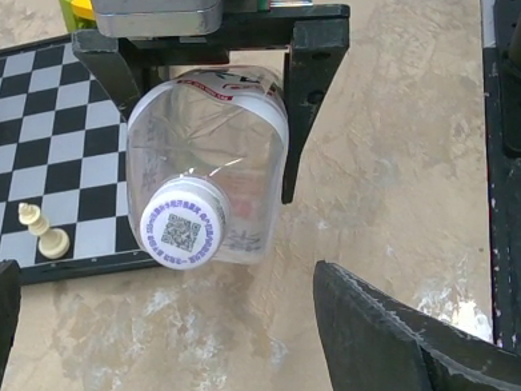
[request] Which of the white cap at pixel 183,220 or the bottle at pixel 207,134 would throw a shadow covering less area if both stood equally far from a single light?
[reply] The white cap.
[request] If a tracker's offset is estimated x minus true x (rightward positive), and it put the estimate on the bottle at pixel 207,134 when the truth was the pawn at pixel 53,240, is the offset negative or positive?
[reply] Positive.
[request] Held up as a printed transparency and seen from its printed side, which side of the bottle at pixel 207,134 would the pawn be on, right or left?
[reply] Left.
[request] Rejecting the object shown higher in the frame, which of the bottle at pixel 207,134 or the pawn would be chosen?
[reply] The pawn.
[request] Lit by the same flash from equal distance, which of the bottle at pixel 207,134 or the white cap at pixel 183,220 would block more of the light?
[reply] The bottle.
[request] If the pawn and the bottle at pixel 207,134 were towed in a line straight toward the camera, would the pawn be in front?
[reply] No.
